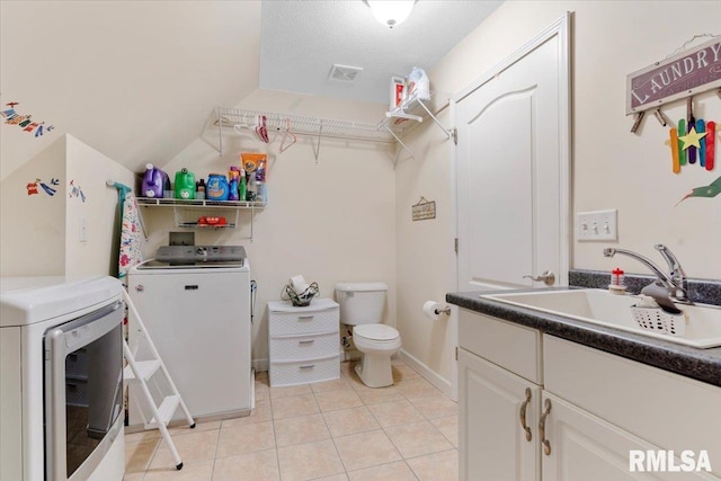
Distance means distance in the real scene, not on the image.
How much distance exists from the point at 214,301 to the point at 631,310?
2.06 metres

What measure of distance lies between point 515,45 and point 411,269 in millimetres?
1774

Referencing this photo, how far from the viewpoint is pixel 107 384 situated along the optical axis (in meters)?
1.25

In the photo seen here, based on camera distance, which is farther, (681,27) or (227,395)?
(227,395)

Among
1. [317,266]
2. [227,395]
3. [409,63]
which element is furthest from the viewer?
[317,266]

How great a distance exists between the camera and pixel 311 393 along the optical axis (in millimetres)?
2406

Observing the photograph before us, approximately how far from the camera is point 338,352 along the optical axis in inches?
105

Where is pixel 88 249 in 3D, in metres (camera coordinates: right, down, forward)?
(-1.38, 0.05, 1.65)

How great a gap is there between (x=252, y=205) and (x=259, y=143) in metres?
0.61

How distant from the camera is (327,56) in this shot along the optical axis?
2.35 m

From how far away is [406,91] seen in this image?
2516 millimetres

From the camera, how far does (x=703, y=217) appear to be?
3.29 ft

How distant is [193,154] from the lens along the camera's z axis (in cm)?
266

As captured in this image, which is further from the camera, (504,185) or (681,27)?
(504,185)

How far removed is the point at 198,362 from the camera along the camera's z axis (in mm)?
2031

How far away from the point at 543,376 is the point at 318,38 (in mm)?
2250

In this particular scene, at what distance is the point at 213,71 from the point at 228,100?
593 millimetres

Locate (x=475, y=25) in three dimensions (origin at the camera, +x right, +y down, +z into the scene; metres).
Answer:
(0.72, -1.35, 2.04)

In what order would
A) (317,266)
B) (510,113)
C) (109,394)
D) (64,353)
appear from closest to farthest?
(64,353)
(109,394)
(510,113)
(317,266)

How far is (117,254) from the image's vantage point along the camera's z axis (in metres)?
2.06

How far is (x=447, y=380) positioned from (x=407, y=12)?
2305 mm

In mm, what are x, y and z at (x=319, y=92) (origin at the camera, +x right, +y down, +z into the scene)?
(-364, -1307, 2887)

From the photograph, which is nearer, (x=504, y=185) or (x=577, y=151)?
(x=577, y=151)
